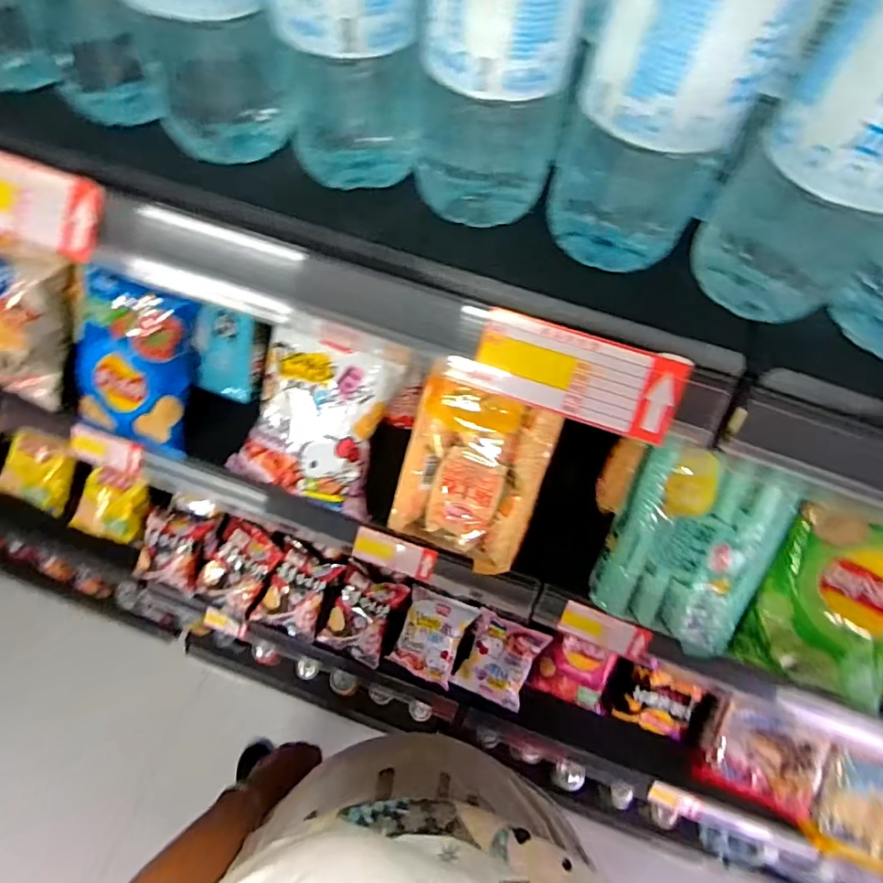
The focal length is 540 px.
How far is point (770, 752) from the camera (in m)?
0.966
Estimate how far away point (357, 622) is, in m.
1.041
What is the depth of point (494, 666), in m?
1.015
